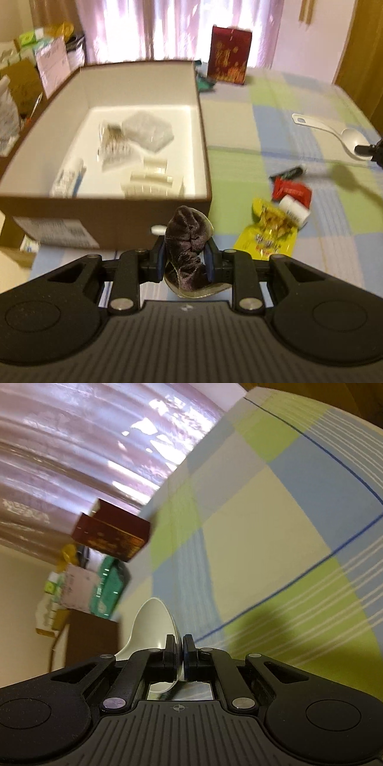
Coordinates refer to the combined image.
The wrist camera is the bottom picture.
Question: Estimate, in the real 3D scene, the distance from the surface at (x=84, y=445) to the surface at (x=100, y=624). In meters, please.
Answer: approximately 1.228 meters

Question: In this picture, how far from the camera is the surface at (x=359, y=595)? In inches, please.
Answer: approximately 5.6 inches

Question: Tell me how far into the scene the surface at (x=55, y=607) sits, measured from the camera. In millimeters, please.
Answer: approximately 1123 millimeters

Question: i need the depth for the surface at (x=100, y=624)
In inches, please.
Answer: approximately 17.8 inches

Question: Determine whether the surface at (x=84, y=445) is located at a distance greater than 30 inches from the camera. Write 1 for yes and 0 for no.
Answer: 1

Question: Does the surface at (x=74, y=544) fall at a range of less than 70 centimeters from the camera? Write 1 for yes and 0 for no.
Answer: 0

